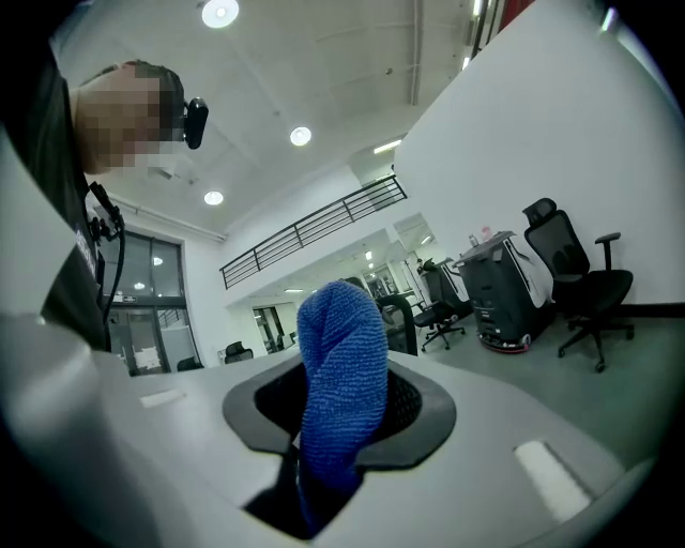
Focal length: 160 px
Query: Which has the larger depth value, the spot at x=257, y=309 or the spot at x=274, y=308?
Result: spot at x=274, y=308
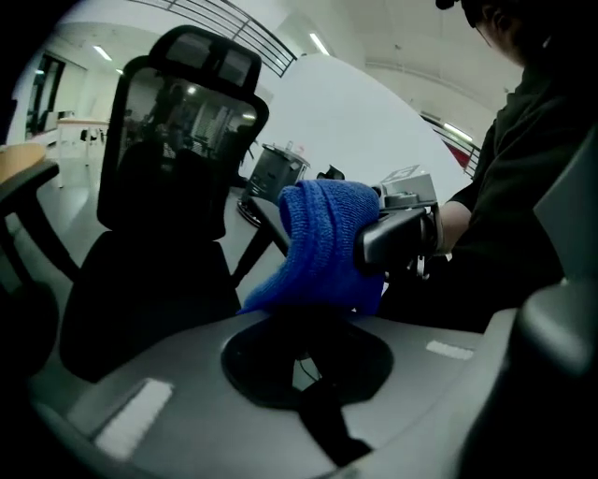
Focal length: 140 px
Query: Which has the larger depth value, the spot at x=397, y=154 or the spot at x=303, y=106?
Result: spot at x=303, y=106
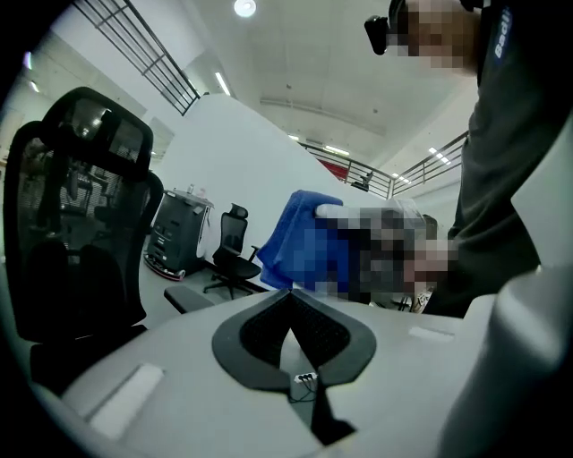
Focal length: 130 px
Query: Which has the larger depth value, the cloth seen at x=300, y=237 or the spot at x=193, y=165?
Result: spot at x=193, y=165
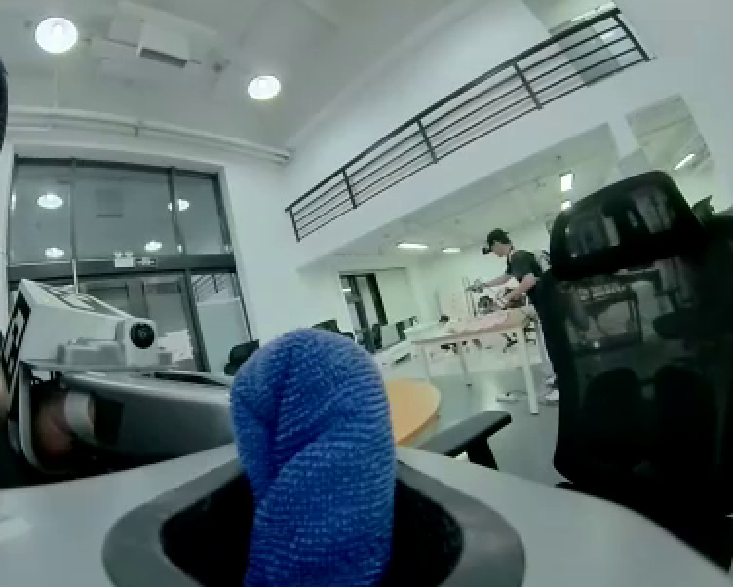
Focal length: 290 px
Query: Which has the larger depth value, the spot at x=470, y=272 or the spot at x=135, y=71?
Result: spot at x=470, y=272
